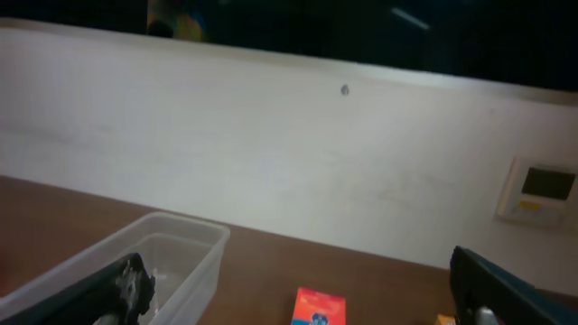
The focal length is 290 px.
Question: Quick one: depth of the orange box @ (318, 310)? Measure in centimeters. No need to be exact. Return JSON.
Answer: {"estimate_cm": 38}

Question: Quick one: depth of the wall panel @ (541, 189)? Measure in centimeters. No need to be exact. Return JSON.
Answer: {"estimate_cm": 56}

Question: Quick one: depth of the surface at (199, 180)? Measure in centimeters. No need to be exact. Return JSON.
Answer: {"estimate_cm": 68}

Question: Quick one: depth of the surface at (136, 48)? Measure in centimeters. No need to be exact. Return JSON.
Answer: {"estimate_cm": 64}

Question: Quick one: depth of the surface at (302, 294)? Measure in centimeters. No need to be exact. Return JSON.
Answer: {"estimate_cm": 41}

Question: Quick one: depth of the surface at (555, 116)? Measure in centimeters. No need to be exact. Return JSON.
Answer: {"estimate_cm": 54}

